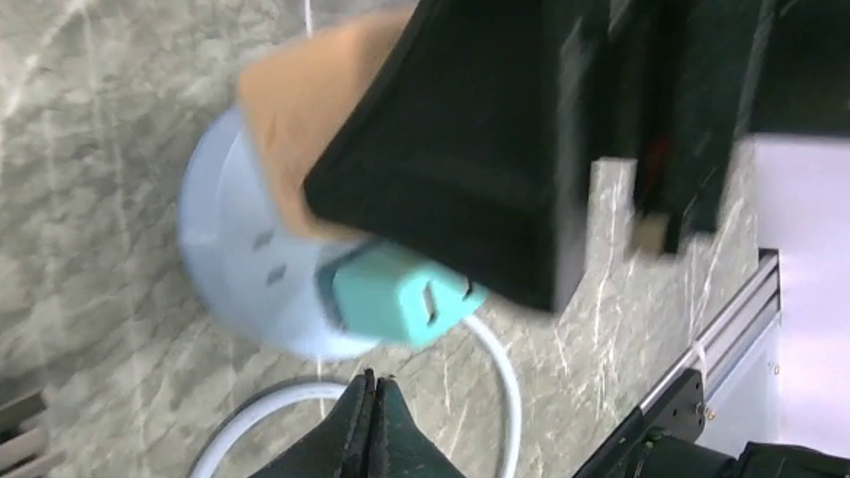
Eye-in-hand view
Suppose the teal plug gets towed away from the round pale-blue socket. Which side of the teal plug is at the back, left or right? Left.
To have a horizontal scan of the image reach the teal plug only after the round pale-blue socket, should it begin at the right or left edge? Left.
